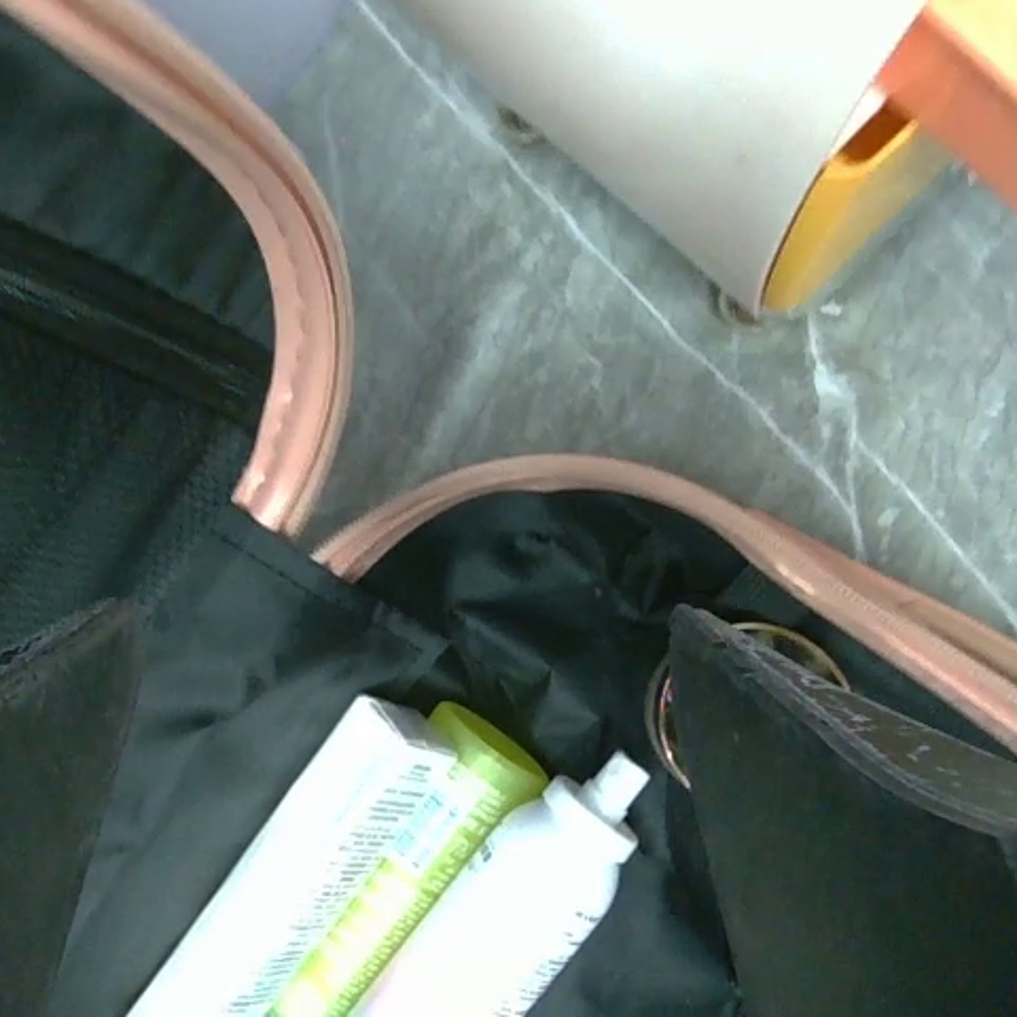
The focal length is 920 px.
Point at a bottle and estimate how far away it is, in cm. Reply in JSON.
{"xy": [511, 920], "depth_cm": 29.0}
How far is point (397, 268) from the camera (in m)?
0.393
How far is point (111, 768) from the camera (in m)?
0.139
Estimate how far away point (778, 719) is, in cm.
10.1
